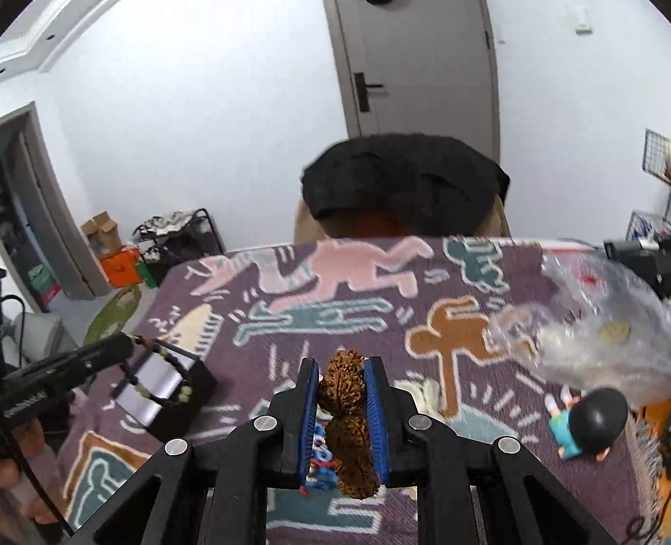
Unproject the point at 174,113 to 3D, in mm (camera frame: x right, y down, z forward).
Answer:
(-1032, -1040, 1493)

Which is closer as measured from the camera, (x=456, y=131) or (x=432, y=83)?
(x=432, y=83)

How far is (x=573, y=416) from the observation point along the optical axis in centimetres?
17.5

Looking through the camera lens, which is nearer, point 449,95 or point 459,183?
point 459,183

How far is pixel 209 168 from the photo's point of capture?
171.5cm

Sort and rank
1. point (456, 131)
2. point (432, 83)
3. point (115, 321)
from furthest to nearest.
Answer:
1. point (115, 321)
2. point (456, 131)
3. point (432, 83)

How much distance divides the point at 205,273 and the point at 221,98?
141.6 centimetres

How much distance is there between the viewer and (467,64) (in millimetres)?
1197

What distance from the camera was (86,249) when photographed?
1.96m

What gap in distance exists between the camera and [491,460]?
0.187 feet

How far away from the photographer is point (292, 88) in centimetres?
140.6

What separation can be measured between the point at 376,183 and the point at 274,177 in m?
1.23

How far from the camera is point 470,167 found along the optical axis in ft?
1.93

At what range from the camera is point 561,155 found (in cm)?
82.9

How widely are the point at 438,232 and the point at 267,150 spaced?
4.489 ft

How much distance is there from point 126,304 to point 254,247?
120.5cm

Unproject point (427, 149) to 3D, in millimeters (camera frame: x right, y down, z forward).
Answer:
(216, -296, 636)
